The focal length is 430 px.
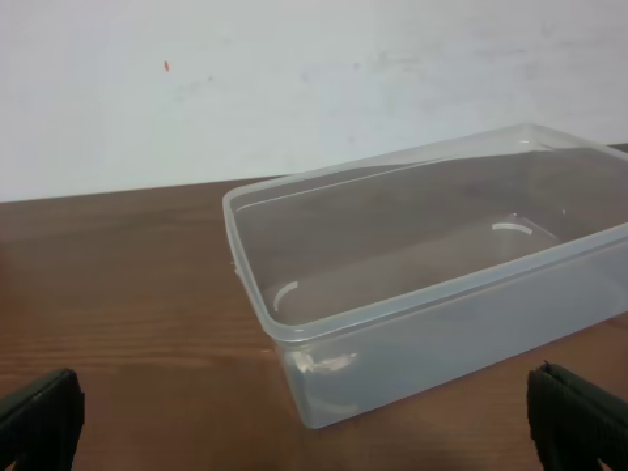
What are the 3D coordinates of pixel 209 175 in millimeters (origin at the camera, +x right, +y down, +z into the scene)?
(-151, -86, 621)

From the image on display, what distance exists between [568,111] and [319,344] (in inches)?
21.33

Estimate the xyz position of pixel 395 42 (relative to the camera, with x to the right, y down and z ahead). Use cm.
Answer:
(10.1, -23.9, 52.3)

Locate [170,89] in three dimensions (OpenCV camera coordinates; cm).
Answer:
(-18.6, -18.9, 55.4)

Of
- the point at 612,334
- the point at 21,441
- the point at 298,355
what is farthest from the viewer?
the point at 612,334

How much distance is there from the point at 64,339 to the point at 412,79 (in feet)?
1.591

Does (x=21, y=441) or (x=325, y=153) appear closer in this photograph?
(x=21, y=441)

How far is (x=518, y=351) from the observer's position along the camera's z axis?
0.297 m

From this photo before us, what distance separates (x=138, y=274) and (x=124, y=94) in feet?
0.849

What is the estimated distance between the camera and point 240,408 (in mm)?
289

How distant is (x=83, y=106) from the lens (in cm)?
56.6

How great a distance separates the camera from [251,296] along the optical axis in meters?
0.228

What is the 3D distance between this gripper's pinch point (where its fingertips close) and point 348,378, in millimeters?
161

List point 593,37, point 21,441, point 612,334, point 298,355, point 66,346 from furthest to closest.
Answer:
1. point 593,37
2. point 66,346
3. point 612,334
4. point 298,355
5. point 21,441

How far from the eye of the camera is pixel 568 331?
30.8cm

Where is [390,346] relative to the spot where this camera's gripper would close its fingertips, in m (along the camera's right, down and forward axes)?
(0.043, 0.030, 0.148)

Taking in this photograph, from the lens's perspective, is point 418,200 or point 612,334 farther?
point 418,200

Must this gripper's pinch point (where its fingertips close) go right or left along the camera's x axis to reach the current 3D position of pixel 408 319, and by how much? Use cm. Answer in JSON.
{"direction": "right", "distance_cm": 5.2}

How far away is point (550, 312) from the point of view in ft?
0.927

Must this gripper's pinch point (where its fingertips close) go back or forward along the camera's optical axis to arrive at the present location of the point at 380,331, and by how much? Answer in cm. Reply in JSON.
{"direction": "forward", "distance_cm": 13.7}

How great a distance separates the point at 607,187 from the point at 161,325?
387 mm

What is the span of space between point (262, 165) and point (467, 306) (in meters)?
0.424

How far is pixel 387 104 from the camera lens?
1.852 ft

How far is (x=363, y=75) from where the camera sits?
1.785 ft

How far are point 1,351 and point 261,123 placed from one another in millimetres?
383

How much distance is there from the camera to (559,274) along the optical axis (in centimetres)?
26.1

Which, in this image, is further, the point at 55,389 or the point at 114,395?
the point at 114,395
